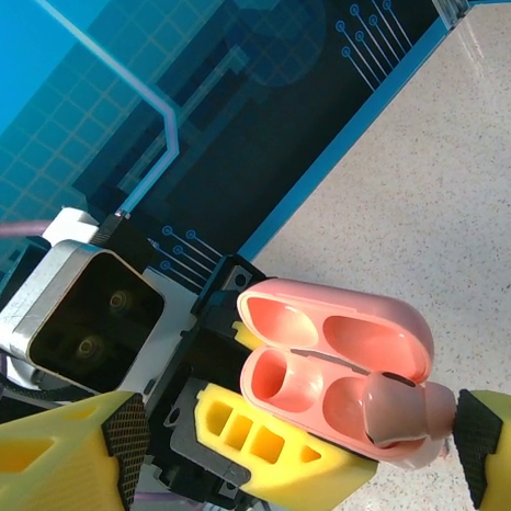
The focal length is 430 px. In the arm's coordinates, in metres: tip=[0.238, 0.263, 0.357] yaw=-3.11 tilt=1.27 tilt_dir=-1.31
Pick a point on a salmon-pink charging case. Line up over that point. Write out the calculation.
Salmon-pink charging case: at (327, 336)
Spot straight below the gripper: (299, 411)
Error right in the image: about 0.012 m
Error up in the image: about 0.013 m
Image right, in the arm's axes = (cos(yaw), sin(yaw)) = (cos(-3.11), sin(-3.11)) = (-1.000, -0.032)
Image up, in the arm's axes = (-sin(yaw), cos(yaw)) = (0.032, -1.000)
Move = error right * image right + error up * image up = 0.012 * (-1.000, -0.032) + 0.013 * (0.032, -1.000) = (-0.012, -0.013) m
Target = tip + move = (0.238, 0.263) + (-0.012, -0.013) = (0.226, 0.250) m
Length of the move = sqrt((-0.012)^2 + (-0.013)^2) = 0.018 m
Lined up already (within 0.02 m)? 0.018 < 0.02, so yes
